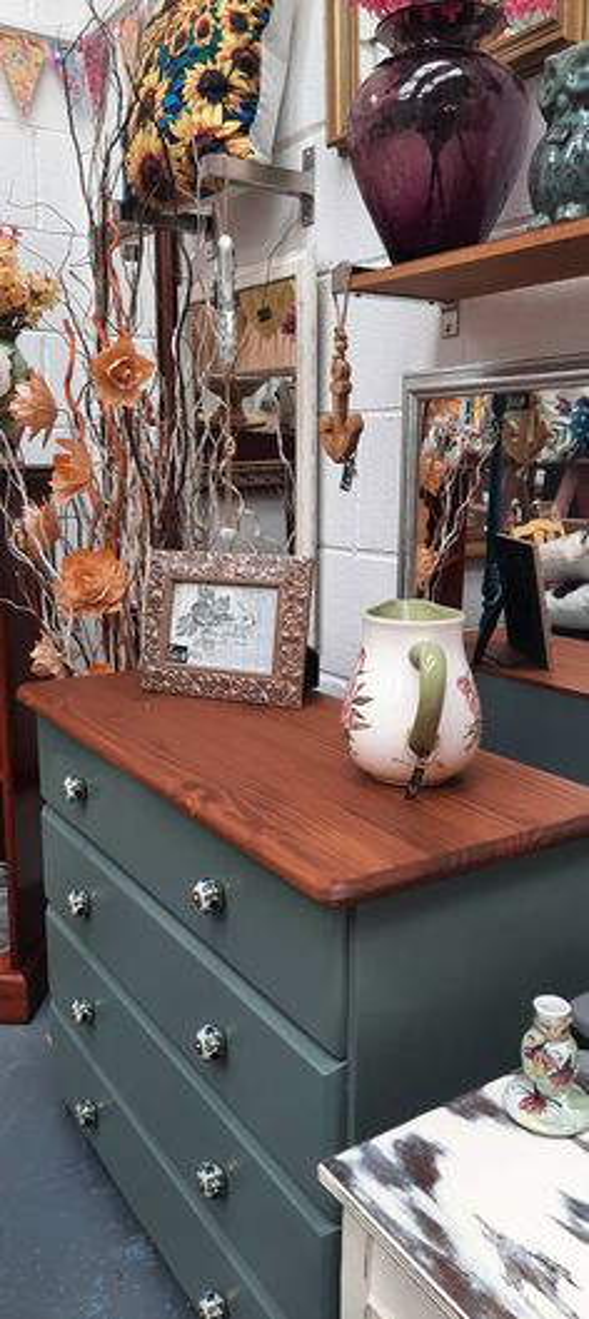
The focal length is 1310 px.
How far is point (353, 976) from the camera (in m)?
1.35
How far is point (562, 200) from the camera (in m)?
1.42
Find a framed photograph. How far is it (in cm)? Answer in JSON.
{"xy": [228, 627], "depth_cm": 182.6}
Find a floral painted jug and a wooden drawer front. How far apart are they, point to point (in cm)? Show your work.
Floral painted jug: at (413, 696), depth ≈ 146.2 cm
Wooden drawer front: at (203, 996), depth ≈ 156.5 cm
Gap in the image plane ≈ 43.3 cm
Depth gap = 156.5 - 146.2 = 10.3 cm
Total distance = √(gap in the image plane² + depth gap²) = √(43.3² + 10.3²) = 44.5 cm
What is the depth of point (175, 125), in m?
2.00
